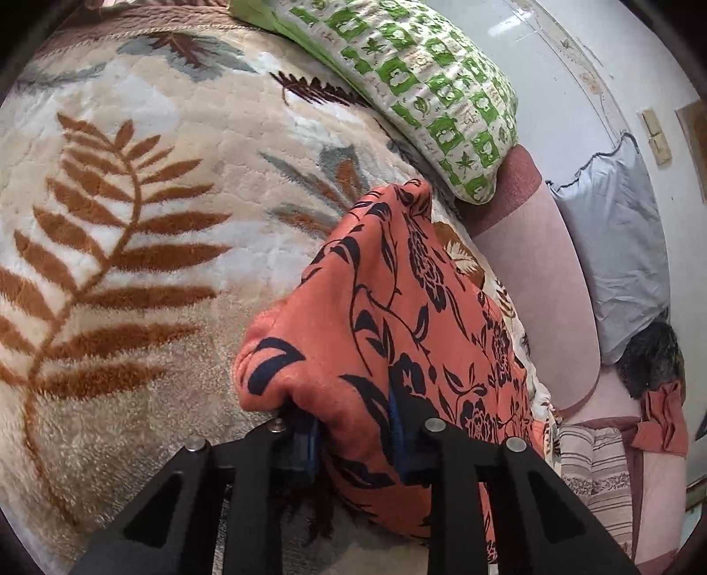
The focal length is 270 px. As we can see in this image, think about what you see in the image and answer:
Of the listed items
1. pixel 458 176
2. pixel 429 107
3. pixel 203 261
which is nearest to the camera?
pixel 203 261

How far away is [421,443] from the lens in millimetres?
72

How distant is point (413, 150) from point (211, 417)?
371 mm

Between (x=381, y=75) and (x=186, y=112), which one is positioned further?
(x=381, y=75)

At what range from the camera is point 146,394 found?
6.7 centimetres

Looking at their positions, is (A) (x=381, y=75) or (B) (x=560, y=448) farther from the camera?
(B) (x=560, y=448)

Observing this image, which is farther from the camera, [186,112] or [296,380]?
[186,112]

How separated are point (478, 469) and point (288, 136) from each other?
22.9 cm

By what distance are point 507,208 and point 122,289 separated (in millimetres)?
543

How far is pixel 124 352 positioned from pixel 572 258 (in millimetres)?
708

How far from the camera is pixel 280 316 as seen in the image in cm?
9.3

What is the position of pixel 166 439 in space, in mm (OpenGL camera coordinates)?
(-63, -46, -68)

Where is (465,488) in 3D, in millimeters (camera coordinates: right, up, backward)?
(27, -44, -50)

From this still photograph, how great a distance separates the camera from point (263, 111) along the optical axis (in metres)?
0.169

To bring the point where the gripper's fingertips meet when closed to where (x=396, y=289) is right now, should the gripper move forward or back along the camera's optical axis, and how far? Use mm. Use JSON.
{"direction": "forward", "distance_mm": 25}

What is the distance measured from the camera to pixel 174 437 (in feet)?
0.232

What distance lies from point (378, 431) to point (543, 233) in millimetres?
545

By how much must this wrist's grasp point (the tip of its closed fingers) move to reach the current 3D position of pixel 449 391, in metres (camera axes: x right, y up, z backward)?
(0.067, -0.026, -0.042)

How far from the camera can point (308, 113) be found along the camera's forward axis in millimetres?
210

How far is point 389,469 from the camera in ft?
0.264

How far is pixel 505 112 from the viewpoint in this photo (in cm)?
27.3

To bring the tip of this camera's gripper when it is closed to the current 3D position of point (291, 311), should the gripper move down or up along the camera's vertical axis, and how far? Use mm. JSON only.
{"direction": "up", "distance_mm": 32}

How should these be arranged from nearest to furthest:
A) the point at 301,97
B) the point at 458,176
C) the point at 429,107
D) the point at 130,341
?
1. the point at 130,341
2. the point at 301,97
3. the point at 429,107
4. the point at 458,176

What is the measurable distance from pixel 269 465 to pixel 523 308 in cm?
58.6

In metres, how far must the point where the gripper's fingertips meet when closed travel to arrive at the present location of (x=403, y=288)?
0.063

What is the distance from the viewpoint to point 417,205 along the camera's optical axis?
9.17 inches

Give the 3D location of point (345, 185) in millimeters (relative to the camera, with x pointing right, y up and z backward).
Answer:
(-6, 97, -208)
